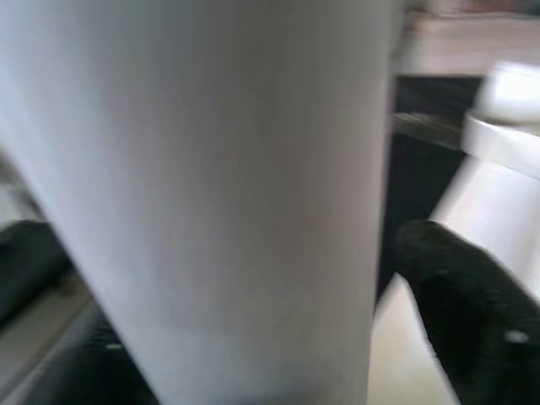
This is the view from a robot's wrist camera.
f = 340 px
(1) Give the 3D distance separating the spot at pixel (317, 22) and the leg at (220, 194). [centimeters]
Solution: Best guess: 2.3 cm.
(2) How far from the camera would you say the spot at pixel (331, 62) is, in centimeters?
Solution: I'd say 3.9 cm.
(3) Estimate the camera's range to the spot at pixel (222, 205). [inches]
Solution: Roughly 1.7 in from the viewpoint.
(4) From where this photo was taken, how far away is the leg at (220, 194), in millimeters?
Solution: 44 mm, roughly.
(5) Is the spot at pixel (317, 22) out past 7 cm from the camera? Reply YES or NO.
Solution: NO.
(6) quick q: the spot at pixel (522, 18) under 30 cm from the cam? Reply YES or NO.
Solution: NO.
